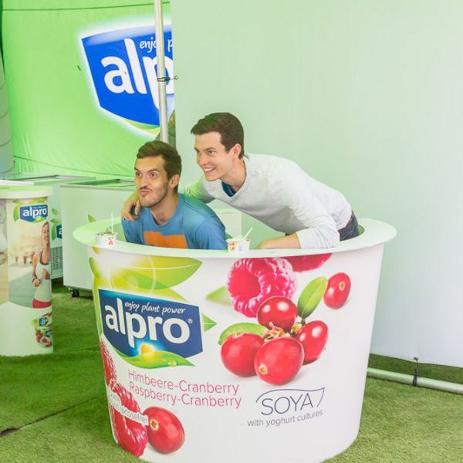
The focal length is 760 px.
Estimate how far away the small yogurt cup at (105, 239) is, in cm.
212.7
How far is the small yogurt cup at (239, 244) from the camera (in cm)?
198.7
